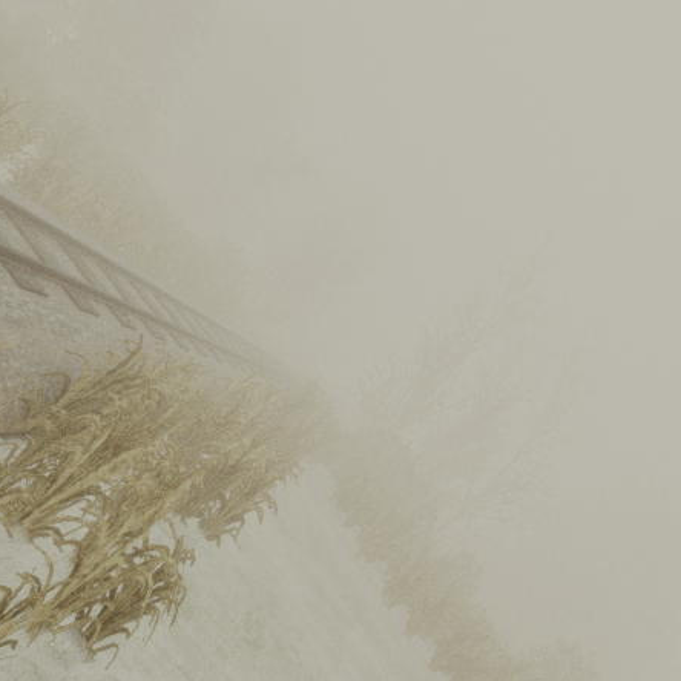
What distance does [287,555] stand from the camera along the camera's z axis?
10651mm

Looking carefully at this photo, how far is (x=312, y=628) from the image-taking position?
9.07 meters

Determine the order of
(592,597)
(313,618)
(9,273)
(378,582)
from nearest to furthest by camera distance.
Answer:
(9,273), (313,618), (378,582), (592,597)

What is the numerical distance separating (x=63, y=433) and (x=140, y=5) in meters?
30.6

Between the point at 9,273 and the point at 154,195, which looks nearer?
the point at 9,273

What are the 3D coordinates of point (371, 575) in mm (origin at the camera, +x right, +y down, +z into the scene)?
(1020, 7328, 14819)

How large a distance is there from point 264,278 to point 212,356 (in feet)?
63.2

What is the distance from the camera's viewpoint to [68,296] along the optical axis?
8.09 meters

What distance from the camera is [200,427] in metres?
8.64

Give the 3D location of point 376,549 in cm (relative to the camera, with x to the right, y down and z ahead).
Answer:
(118, 661, 1505)

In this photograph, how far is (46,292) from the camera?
7521 millimetres

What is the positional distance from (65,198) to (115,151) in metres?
14.1

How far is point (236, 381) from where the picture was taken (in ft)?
38.4

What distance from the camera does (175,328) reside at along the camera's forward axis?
11882 millimetres

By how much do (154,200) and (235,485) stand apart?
19324mm

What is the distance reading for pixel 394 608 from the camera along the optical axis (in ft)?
46.9

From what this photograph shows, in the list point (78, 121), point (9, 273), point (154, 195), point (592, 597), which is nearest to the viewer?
point (9, 273)

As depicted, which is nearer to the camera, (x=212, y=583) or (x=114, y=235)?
(x=212, y=583)

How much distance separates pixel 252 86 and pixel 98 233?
3338 centimetres

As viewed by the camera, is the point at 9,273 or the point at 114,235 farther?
the point at 114,235

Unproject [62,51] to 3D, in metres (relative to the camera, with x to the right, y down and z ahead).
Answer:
(-13.94, -14.59, 27.33)

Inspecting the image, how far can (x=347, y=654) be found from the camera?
9436mm
